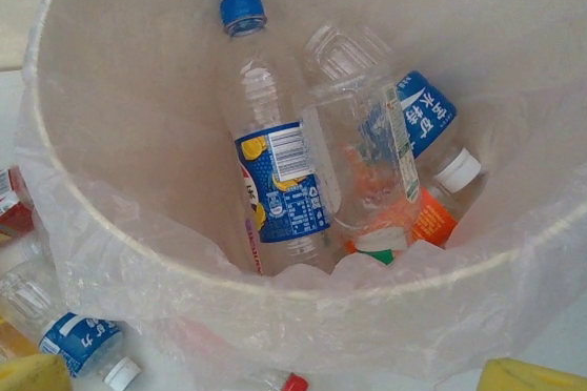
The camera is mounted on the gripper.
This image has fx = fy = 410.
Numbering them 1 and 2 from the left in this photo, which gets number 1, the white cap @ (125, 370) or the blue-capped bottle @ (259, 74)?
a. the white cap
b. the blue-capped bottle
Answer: a
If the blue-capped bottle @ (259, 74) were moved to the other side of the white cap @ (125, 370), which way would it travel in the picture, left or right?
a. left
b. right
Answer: a
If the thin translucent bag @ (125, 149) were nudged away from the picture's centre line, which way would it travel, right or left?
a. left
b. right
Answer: a
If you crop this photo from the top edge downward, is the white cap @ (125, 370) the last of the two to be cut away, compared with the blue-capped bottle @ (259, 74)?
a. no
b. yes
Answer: b
